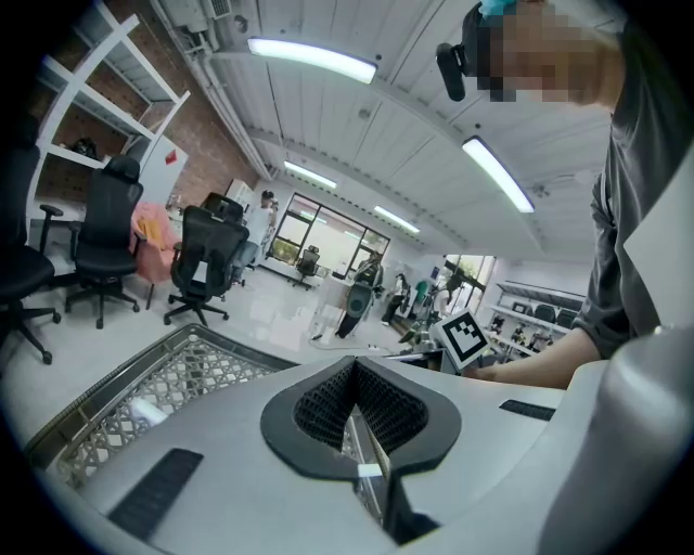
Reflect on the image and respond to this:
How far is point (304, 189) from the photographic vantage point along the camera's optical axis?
180.76 inches

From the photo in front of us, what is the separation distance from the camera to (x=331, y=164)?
2900mm

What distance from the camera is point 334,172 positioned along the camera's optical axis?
3.430 m

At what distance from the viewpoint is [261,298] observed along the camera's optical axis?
2.557m

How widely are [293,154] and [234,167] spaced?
4.680 ft

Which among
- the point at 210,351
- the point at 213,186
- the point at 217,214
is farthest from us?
the point at 213,186

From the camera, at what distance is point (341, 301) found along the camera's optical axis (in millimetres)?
2588

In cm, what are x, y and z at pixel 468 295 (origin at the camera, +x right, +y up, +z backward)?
(415.6, -63.3, -507.4)

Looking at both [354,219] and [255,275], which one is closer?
[255,275]

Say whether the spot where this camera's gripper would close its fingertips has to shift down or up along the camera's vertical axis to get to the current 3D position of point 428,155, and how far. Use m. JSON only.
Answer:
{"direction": "up", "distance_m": 1.786}

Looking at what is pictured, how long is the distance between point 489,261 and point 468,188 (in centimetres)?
421.4

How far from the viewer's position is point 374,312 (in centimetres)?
463.6

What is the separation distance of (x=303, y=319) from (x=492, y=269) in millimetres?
6220

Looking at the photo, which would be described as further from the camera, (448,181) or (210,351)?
(448,181)

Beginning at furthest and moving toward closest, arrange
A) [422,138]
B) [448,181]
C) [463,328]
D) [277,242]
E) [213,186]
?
[277,242], [213,186], [448,181], [422,138], [463,328]

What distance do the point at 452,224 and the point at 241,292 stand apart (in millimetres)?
4541

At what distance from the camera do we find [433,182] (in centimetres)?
241.1

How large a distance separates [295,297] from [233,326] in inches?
77.58

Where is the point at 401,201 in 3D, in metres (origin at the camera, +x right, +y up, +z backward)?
(1.103, 1.680, -3.327)

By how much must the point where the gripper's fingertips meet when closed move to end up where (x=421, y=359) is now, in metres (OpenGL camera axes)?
(0.084, -0.054, -0.084)

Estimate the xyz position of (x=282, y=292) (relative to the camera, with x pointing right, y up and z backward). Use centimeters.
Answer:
(-149.4, -31.8, -339.9)

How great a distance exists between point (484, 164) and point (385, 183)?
2167mm

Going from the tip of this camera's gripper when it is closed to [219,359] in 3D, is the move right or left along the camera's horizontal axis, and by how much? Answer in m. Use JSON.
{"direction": "left", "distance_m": 0.397}

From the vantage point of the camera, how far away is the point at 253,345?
1388 mm

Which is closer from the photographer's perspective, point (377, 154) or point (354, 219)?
point (377, 154)

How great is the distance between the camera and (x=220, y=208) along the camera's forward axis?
0.937 m

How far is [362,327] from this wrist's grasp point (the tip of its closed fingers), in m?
3.453
